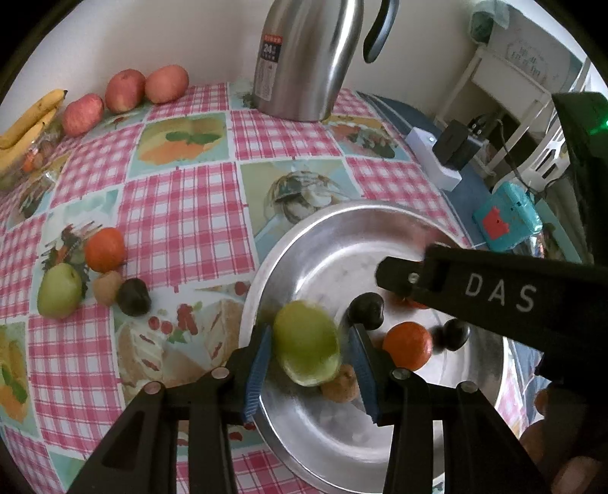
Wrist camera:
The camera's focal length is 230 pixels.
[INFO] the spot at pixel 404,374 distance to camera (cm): 7.3
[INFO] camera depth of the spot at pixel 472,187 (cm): 32.7
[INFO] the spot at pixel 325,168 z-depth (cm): 23.7
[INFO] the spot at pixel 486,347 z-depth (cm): 16.9
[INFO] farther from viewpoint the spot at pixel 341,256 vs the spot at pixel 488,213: spot at pixel 488,213
